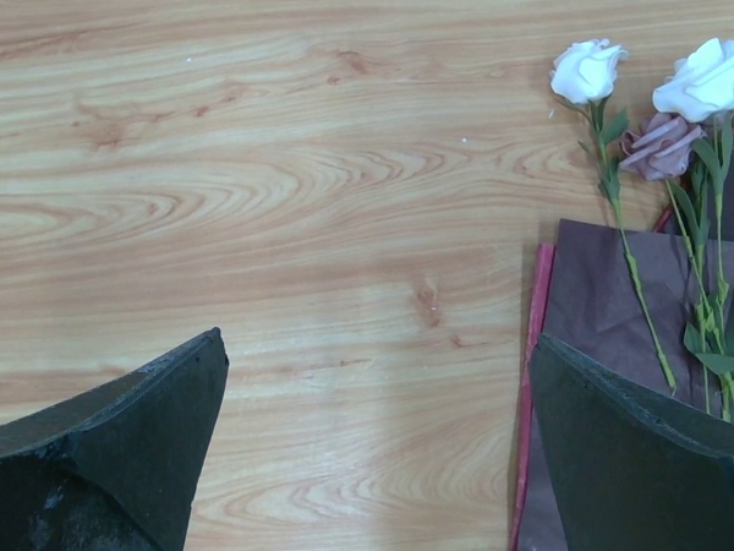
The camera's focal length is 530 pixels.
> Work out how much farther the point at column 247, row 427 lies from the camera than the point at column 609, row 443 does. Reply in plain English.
The difference in camera distance, the point at column 247, row 427 minus the point at column 609, row 443, is 24.9 centimetres.
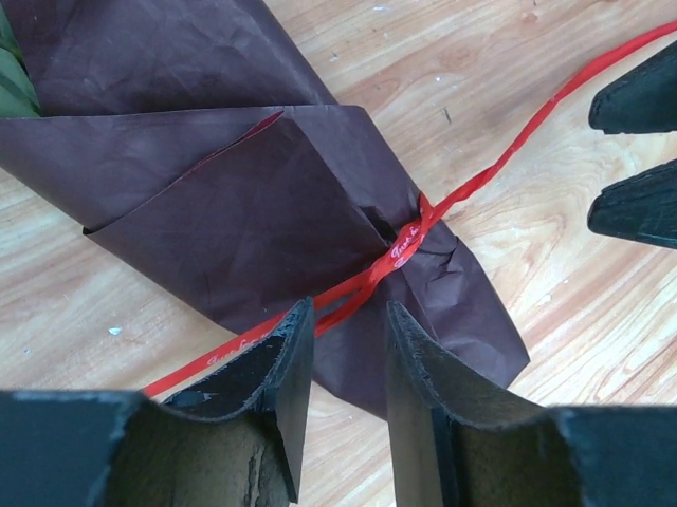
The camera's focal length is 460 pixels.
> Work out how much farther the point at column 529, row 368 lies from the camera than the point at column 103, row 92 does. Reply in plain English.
The difference in camera distance, the point at column 529, row 368 minus the point at column 103, row 92, is 8.0 centimetres.
